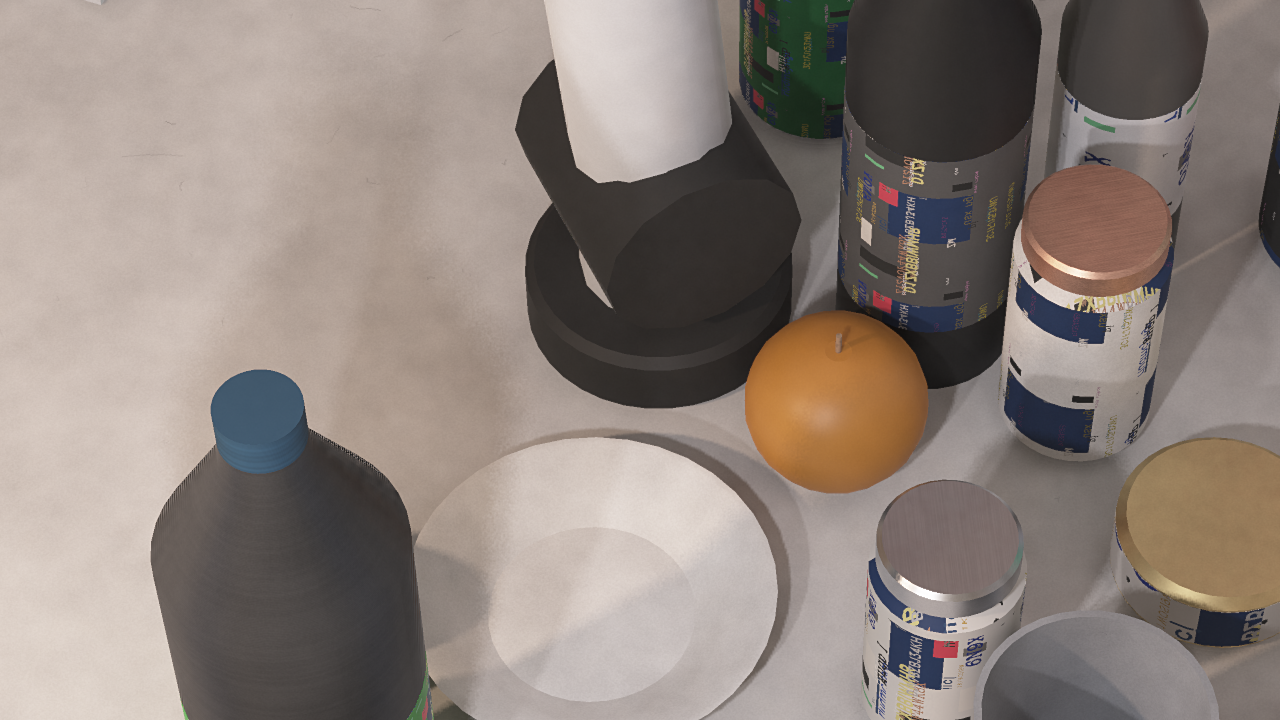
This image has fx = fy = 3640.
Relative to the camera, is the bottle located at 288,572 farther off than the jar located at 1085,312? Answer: no
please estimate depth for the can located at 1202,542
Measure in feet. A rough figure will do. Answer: about 5 feet
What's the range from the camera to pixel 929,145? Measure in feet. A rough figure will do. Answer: about 5 feet
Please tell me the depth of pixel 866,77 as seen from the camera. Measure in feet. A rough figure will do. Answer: about 5 feet
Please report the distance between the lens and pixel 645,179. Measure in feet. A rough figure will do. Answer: about 5 feet
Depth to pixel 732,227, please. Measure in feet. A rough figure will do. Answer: about 5 feet
